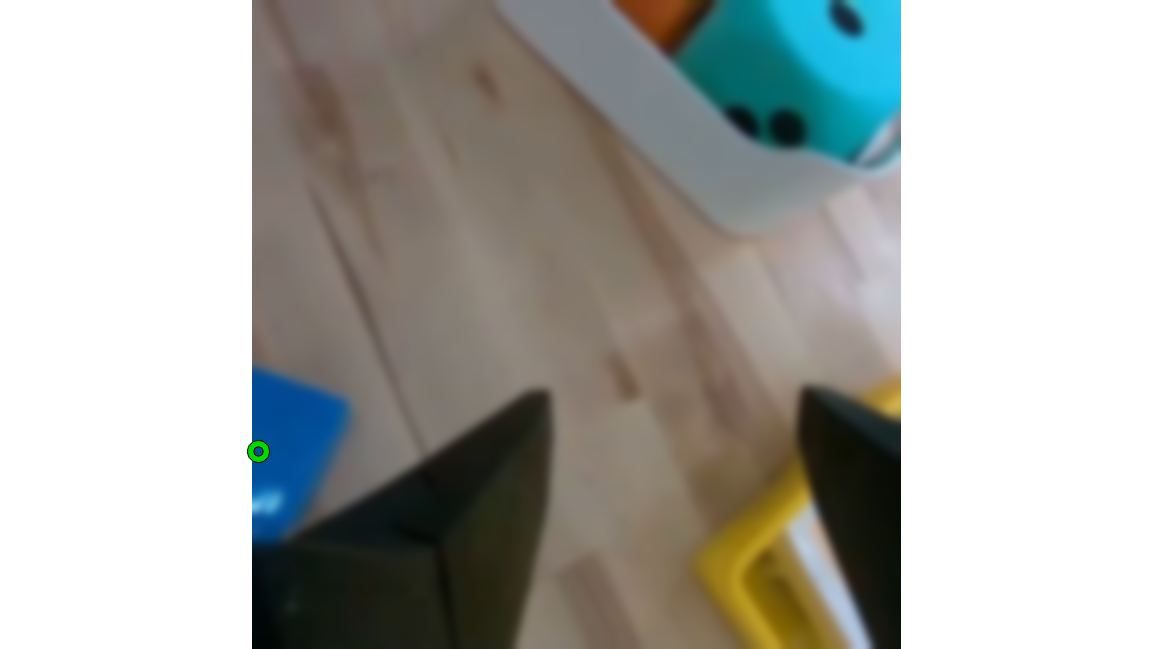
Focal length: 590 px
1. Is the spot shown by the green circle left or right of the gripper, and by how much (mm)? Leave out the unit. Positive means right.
-115
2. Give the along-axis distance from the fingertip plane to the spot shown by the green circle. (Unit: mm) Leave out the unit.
43
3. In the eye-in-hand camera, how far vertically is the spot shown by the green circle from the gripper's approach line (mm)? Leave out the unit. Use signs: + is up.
-35
